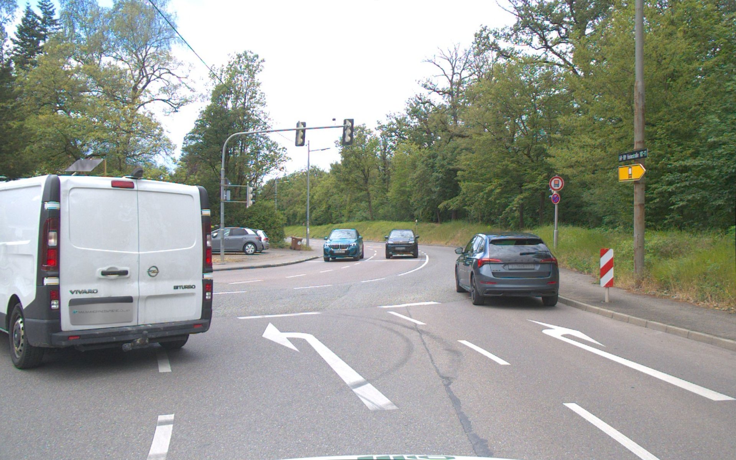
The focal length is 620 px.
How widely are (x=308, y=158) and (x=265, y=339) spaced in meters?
40.9

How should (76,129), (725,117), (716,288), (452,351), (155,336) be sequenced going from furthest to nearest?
(76,129) > (725,117) > (716,288) > (452,351) > (155,336)

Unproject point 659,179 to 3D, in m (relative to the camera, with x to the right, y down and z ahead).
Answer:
(9.64, -1.48, 20.85)

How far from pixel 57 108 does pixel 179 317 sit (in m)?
36.3

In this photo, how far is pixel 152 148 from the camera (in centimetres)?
3598

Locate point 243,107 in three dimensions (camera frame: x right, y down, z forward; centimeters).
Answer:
(-977, -846, 4645)

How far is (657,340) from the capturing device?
346 inches

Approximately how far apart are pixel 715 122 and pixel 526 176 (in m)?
24.8

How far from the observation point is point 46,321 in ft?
18.6

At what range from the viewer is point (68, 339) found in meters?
5.77

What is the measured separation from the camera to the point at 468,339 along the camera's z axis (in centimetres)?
861

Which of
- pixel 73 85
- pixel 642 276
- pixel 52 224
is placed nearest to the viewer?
pixel 52 224

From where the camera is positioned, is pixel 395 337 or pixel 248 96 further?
pixel 248 96

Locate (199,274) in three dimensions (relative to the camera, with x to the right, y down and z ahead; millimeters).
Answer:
(-1891, 496, 6703)

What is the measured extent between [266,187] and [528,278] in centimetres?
4021

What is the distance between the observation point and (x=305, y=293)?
1480 cm

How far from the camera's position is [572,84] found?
22469 mm

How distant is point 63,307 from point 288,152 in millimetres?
45946

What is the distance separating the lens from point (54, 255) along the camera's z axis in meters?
5.84

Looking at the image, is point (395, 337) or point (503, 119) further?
point (503, 119)

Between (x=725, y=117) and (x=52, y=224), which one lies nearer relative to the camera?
(x=52, y=224)

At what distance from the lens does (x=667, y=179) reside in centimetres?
1937

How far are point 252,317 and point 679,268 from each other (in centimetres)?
902
